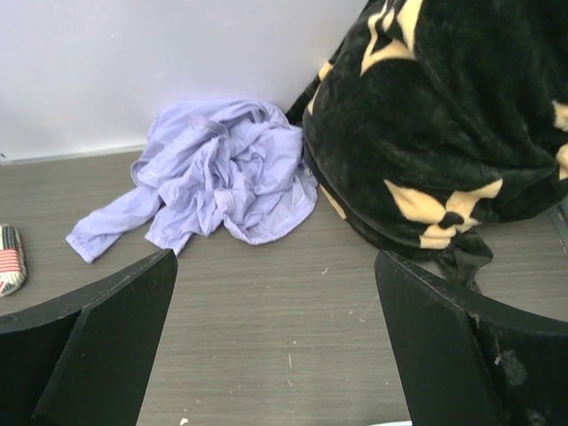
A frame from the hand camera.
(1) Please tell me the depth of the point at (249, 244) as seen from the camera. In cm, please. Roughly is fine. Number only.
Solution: 57
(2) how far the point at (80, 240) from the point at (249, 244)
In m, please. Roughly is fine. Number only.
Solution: 0.31
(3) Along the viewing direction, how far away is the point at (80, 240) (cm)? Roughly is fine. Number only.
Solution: 62
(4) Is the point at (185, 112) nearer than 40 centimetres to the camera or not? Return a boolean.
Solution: False
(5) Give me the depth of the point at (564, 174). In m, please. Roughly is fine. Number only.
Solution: 0.38
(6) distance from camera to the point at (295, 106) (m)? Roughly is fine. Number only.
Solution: 0.67
